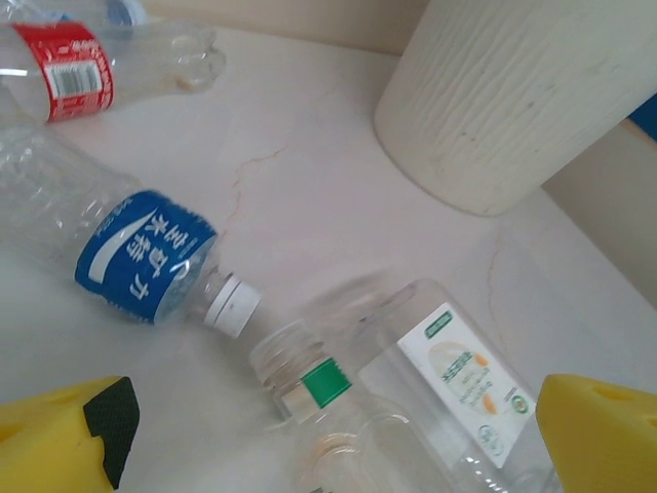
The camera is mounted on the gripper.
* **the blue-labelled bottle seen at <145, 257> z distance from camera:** 8 in
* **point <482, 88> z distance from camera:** 14 in
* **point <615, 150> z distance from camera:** 23 in
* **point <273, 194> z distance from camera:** 14 in
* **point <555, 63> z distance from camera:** 13 in
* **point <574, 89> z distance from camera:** 13 in
